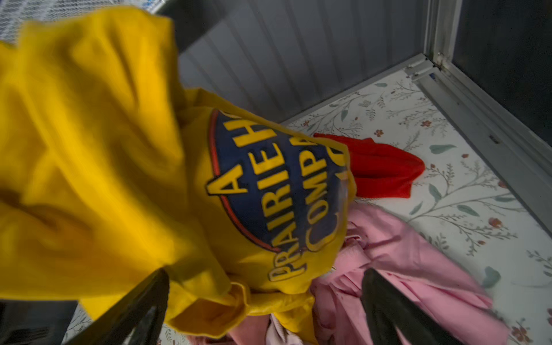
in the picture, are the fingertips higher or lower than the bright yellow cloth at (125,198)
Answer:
Lower.
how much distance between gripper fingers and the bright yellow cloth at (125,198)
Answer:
Roughly 7 cm.
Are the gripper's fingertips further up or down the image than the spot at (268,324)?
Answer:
Up.
